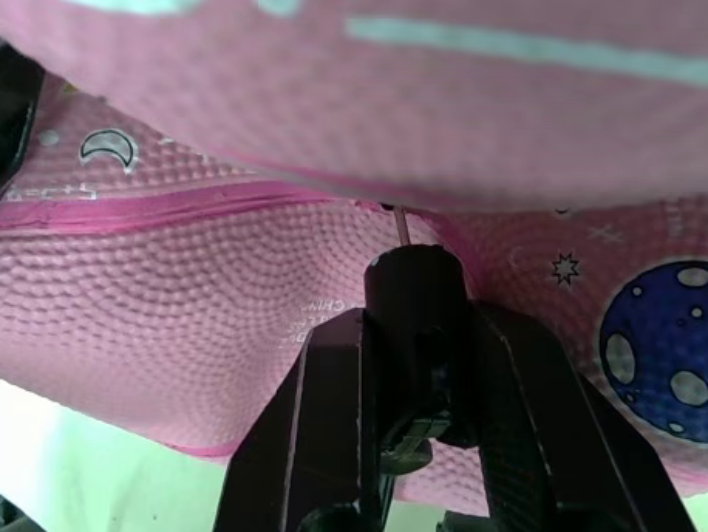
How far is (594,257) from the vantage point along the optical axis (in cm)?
8.7

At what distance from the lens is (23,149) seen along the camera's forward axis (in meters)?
0.086

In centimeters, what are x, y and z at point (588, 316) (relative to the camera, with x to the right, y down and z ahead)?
(3.4, 0.7, 8.7)

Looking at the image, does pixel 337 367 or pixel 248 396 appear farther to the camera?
pixel 248 396

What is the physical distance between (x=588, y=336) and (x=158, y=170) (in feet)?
0.231

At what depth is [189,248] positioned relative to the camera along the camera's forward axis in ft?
0.338

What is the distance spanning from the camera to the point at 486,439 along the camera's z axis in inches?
3.20

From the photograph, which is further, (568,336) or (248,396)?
(248,396)

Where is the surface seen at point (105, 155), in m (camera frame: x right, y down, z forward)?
(-0.038, -0.017, 0.094)

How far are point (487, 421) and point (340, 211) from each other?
54mm

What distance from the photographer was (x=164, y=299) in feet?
0.338

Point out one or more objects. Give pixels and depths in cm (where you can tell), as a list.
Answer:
- black fitting (415,308): 8.8 cm
- thin silver needle (401,223)

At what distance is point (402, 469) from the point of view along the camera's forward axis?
9.4 cm

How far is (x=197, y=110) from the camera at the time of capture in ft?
0.201

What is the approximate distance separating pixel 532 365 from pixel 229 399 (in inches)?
2.88

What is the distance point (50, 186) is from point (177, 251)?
21 millimetres

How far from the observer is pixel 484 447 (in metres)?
0.081
